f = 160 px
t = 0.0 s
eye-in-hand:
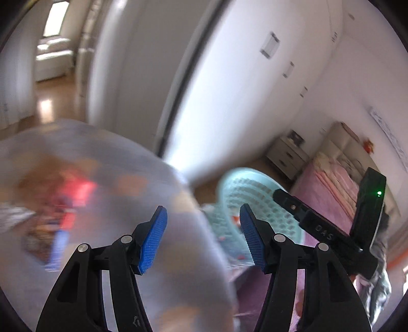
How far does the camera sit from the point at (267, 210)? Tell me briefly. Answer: I'd say 0.454 meters.
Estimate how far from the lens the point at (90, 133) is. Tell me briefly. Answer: It's about 0.241 meters away.
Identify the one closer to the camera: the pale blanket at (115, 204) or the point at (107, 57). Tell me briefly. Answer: The pale blanket at (115, 204) is closest.
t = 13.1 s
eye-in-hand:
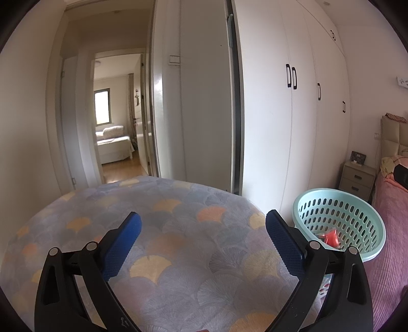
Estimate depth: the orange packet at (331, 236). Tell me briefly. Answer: About 0.316 meters from the camera.
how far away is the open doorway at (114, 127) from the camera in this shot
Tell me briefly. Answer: Somewhere near 3.712 meters.
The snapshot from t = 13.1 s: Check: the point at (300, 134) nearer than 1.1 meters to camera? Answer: yes
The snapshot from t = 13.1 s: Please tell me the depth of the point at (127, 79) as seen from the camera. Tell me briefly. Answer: 3.838 meters from the camera.
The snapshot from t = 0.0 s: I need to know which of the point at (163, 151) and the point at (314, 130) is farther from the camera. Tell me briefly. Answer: I'd go with the point at (314, 130).
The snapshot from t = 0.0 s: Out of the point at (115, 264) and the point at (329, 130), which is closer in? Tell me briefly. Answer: The point at (115, 264) is the nearer one.
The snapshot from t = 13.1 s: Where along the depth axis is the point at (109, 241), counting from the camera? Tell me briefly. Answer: About 0.068 meters from the camera.
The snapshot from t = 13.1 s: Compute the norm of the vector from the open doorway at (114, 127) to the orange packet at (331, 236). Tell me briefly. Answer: approx 4.619 meters
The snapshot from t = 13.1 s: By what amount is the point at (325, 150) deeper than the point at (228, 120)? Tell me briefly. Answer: Estimated 0.451 meters.
